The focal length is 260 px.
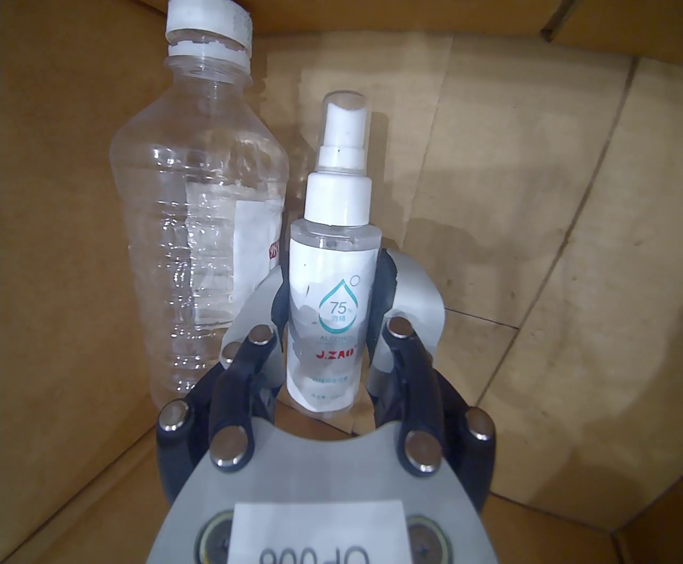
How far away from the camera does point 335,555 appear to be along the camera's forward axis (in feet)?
0.14

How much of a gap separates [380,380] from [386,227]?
6.6 centimetres

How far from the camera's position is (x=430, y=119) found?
10.0 cm

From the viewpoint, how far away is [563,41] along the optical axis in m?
0.08

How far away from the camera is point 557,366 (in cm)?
10.5

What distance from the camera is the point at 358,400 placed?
6.18 inches

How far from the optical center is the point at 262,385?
3.04 inches

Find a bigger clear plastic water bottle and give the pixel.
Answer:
[198,224]

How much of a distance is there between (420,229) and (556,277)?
57 mm

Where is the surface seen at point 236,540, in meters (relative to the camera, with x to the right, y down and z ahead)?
(-0.017, 0.048, 0.043)

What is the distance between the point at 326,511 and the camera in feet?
0.15

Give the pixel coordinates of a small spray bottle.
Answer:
[330,256]

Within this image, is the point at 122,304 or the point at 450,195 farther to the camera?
the point at 122,304

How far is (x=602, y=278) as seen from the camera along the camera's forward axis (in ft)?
0.30

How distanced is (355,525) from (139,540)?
0.13m

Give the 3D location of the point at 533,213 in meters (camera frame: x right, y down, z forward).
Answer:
(0.078, -0.023, 0.094)

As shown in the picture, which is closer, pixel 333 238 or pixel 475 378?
pixel 333 238

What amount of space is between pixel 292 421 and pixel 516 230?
0.17 m

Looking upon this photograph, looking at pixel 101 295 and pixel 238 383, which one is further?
pixel 101 295
